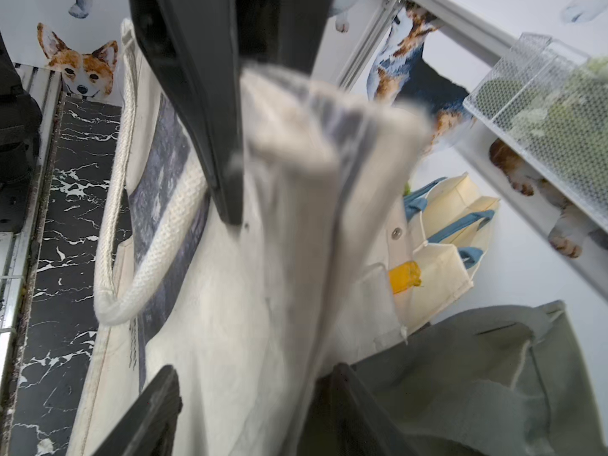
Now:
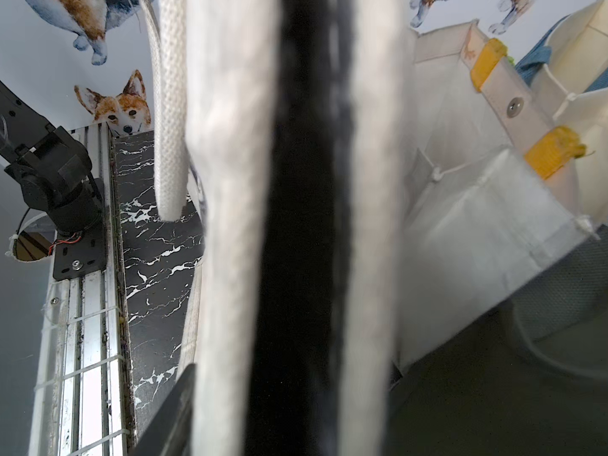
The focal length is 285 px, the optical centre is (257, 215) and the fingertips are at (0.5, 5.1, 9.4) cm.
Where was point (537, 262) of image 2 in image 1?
[376, 346]
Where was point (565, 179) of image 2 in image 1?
[404, 299]
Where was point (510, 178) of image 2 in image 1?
[378, 285]
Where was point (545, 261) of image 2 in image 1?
[380, 347]
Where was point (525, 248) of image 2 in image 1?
[372, 335]
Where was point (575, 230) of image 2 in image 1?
[398, 334]
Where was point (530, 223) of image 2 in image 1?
[379, 321]
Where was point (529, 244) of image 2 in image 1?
[375, 334]
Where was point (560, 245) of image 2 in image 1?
[389, 340]
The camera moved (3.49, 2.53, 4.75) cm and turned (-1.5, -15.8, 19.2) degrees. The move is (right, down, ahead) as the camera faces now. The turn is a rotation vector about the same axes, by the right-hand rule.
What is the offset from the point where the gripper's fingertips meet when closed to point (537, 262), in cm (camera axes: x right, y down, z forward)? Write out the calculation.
Match in image 1: (376, 346)
Lens distortion: small, but non-square pixels can throw off triangulation
Depth ≈ 16.3 cm
Right of the camera ≈ 16.1 cm
Down from the camera ≈ 2.5 cm
Offset = (right, down, depth) − fingertips = (16.1, 2.5, 16.3) − (0.5, 5.1, 9.4) = (15.6, -2.6, 6.9) cm
Between the fingers? no
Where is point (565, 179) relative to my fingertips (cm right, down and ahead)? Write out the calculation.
Match in image 1: (404, 299)
Lens distortion: small, but non-square pixels can throw off triangulation
Depth ≈ 17.1 cm
Right of the camera ≈ 18.7 cm
Down from the camera ≈ -2.0 cm
Offset = (right, down, depth) − fingertips = (18.7, -2.0, 17.1) − (0.5, 5.1, 9.4) = (18.2, -7.1, 7.7) cm
Between the fingers? no
